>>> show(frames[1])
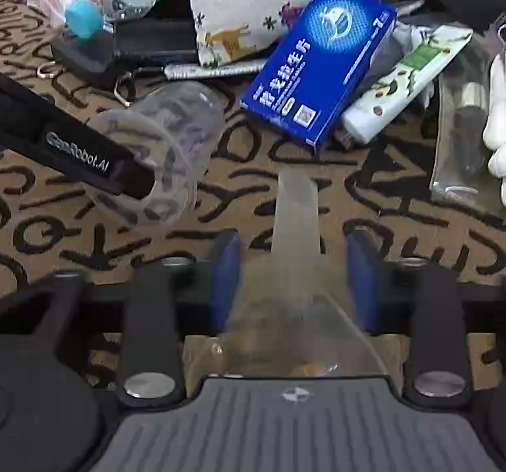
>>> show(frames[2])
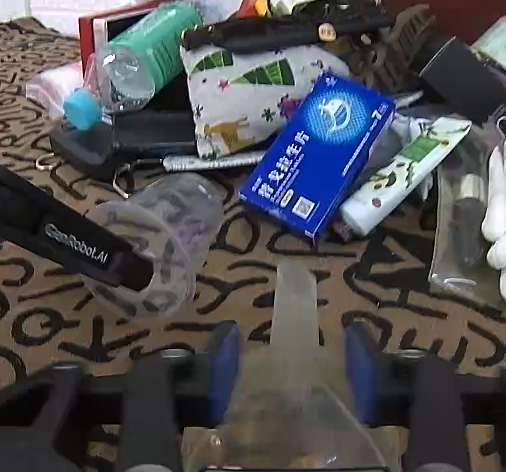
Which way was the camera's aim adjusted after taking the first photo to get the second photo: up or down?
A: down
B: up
B: up
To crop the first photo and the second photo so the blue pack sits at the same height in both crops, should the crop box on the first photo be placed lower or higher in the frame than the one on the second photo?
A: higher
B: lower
A: higher
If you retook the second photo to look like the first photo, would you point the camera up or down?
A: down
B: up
A: down
